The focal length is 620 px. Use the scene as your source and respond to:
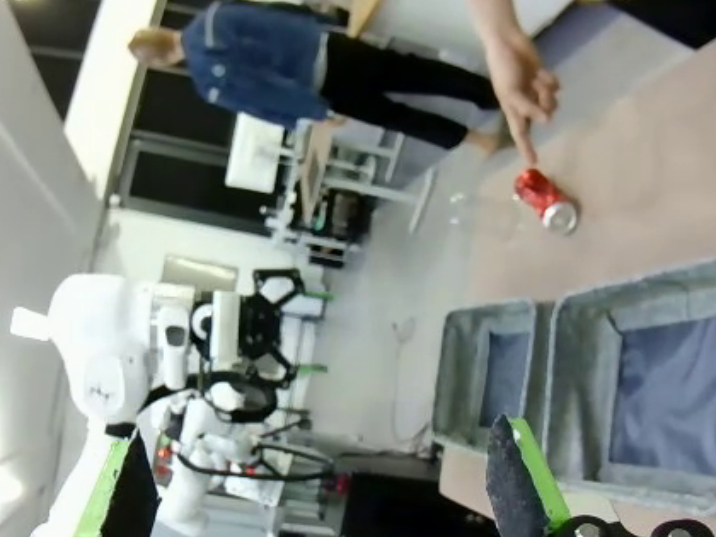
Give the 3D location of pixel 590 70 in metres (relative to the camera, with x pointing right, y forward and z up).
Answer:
(0.984, 2.418, 0.815)

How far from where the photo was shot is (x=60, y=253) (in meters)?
4.677

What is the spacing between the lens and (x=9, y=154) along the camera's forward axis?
124.78 inches

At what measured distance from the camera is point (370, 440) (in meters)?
4.129

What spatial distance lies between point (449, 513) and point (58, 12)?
514.6cm

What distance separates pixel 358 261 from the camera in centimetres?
543.9

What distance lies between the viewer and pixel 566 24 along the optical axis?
103.39 inches

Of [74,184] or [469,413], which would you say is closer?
[469,413]

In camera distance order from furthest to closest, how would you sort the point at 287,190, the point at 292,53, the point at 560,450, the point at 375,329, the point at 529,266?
the point at 287,190
the point at 375,329
the point at 292,53
the point at 529,266
the point at 560,450

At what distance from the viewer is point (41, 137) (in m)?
3.693

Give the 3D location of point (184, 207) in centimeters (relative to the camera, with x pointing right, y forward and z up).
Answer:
(-172.7, 613.0, 62.2)

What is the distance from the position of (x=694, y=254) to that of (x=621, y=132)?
23.4 cm

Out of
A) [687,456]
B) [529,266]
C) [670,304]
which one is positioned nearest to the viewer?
[687,456]

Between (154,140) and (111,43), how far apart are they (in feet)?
3.954

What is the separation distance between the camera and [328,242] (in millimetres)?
5879

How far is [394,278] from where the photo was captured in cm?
439.9

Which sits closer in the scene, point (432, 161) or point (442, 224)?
point (442, 224)

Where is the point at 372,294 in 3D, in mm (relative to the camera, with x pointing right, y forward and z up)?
(114, 4838, -196)

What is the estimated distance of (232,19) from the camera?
7.787 feet

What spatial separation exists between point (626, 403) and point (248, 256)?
5.771m

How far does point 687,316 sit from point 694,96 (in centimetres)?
25.4

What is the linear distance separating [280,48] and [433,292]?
5.659 feet

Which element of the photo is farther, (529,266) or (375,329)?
(375,329)
